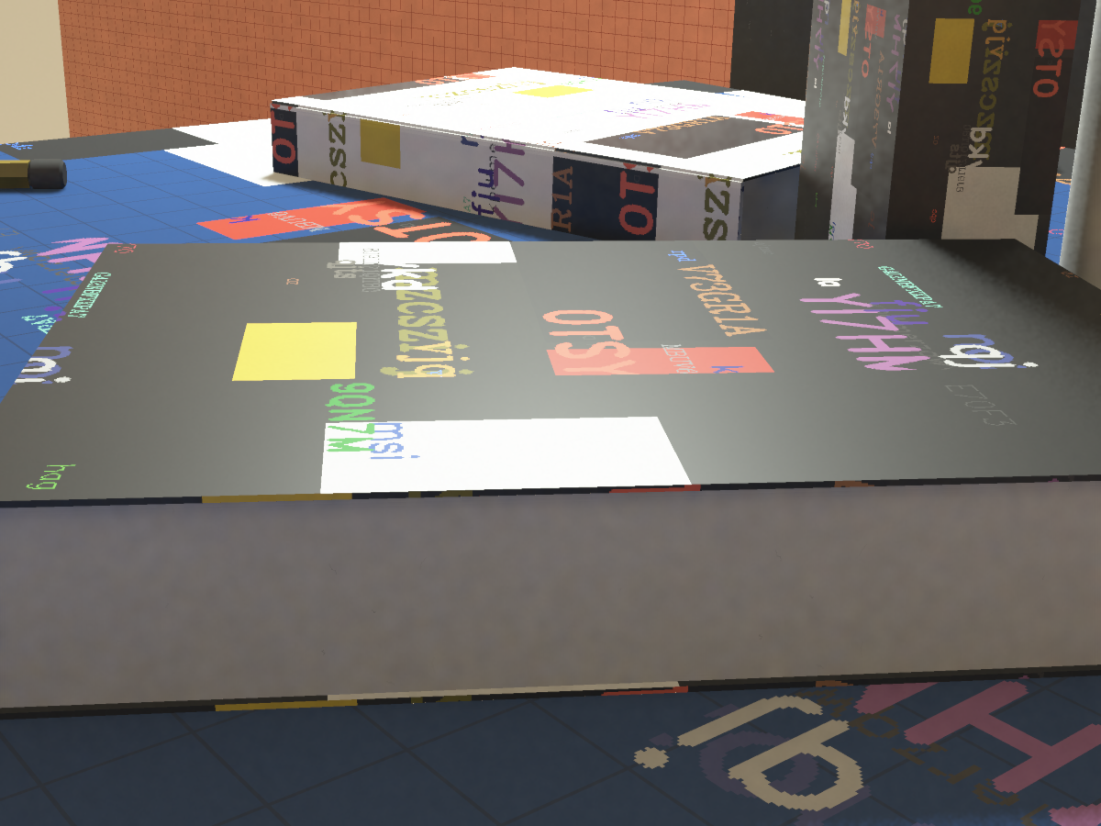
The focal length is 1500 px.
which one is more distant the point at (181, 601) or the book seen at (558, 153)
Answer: the book seen at (558, 153)
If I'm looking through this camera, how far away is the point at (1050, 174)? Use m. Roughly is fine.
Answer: roughly 0.36 m
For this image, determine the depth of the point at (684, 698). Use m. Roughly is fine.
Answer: roughly 0.22 m
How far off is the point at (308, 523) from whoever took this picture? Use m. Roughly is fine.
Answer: roughly 0.20 m
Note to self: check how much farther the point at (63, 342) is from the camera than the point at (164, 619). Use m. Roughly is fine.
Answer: roughly 0.05 m
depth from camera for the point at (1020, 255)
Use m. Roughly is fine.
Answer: roughly 0.33 m
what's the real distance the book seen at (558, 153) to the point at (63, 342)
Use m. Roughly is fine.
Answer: roughly 0.25 m
